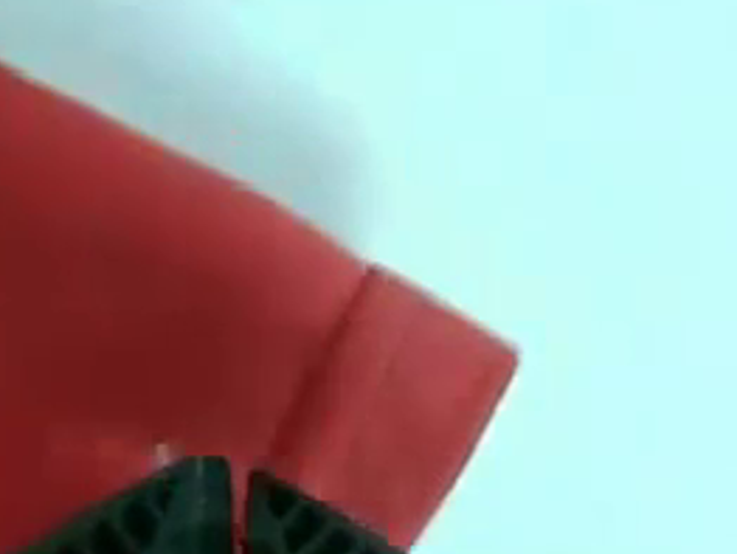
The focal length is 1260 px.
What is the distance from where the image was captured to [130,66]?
0.527ft

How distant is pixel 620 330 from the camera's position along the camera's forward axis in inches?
6.70

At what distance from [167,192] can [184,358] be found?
0.81 inches

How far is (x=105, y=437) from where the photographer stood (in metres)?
0.156

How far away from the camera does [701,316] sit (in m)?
0.171

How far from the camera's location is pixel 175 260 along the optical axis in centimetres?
15.4

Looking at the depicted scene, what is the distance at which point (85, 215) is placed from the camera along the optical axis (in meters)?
0.154

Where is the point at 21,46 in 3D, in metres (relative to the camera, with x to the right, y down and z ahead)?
(-0.044, -0.029, 0.159)

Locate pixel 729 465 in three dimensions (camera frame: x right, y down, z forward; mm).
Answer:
(49, 25, 173)

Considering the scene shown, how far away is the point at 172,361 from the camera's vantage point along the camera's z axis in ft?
0.509

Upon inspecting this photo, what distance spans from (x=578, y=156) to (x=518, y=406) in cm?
3.4

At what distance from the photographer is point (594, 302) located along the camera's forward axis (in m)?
0.169

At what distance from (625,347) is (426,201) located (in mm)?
33

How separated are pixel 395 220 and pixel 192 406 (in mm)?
36

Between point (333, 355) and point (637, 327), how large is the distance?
0.043 m

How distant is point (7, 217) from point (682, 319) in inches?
3.48

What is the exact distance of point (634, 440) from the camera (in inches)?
6.75

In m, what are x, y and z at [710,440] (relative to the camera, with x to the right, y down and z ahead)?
(0.046, 0.022, 0.172)
